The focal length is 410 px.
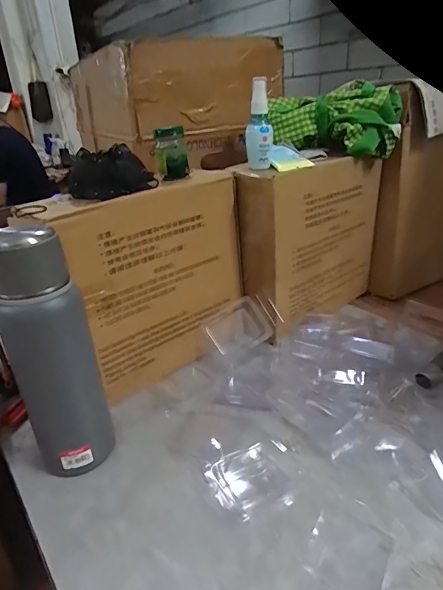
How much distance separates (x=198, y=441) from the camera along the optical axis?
1.627 feet

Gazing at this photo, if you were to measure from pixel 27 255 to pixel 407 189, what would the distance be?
0.65 m

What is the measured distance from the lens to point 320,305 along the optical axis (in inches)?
28.82

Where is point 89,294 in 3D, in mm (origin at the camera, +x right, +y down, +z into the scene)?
(-161, -1, 504)

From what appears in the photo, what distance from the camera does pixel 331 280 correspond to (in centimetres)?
73.7

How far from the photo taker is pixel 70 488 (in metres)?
0.45

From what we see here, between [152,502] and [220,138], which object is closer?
[152,502]

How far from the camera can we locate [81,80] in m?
1.05

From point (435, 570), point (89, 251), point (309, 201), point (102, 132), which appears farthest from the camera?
point (102, 132)

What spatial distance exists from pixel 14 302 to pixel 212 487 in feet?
0.91

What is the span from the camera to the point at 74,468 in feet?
1.51

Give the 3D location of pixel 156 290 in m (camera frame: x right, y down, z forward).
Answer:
(-0.089, -0.006, 0.569)

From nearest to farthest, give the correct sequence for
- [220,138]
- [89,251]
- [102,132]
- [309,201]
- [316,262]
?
[89,251]
[309,201]
[316,262]
[220,138]
[102,132]

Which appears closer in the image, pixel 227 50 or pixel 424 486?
pixel 424 486

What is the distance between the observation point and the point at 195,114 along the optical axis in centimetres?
76.7

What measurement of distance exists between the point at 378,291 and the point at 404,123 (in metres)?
0.31

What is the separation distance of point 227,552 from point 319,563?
3.22 inches

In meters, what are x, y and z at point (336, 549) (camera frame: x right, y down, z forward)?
(0.103, 0.228, 0.368)

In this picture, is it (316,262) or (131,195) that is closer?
(131,195)

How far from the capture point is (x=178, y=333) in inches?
24.38

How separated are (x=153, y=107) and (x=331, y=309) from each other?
1.613ft

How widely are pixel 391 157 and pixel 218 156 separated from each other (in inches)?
12.54

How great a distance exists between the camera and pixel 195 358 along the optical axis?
2.146 ft
